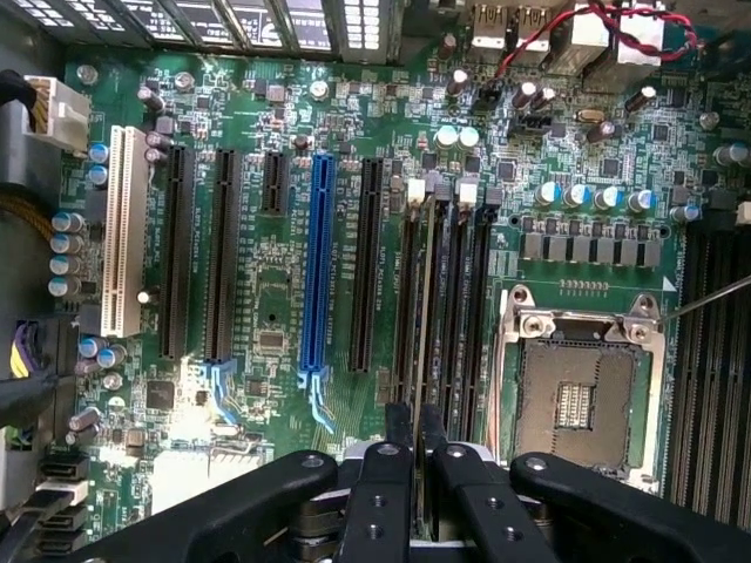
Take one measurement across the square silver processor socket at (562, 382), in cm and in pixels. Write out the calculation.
True size ≈ 7.2 cm
Edge pixels: (499, 377), (660, 391)
Size in the image = √((660 - 499)² + (391 - 377)²) = 162 px
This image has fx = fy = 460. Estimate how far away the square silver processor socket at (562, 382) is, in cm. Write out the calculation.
Distance = focal length × true size / size in the image = 460 × 7.2 / 162 = 20.4 cm
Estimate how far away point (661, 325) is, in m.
0.199
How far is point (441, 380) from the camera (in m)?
0.199
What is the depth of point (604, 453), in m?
0.202
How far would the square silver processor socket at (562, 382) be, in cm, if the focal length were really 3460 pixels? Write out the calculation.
Distance = focal length × true size / size in the image = 3460 × 7.2 / 162 = 153.8 cm
